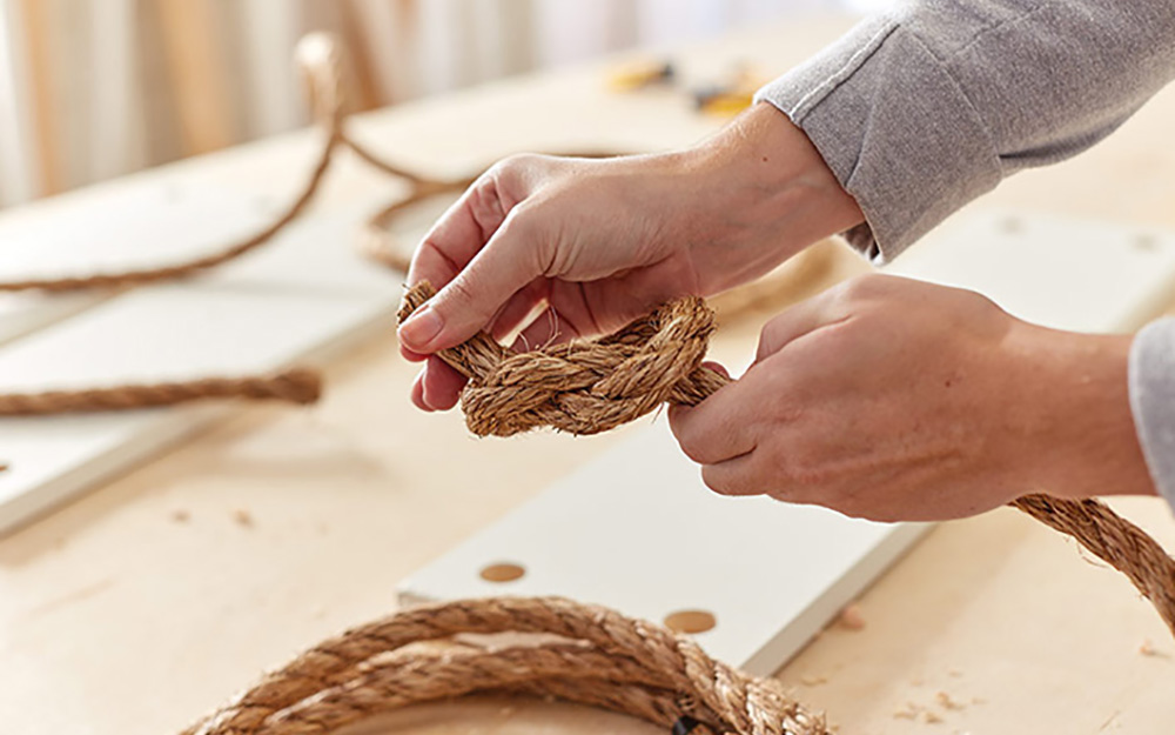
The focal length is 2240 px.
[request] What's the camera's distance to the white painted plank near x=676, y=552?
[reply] about 95.0 centimeters
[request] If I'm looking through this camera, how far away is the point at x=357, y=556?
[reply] about 99.7 centimeters
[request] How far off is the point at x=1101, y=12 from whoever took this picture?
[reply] about 87.9 centimeters
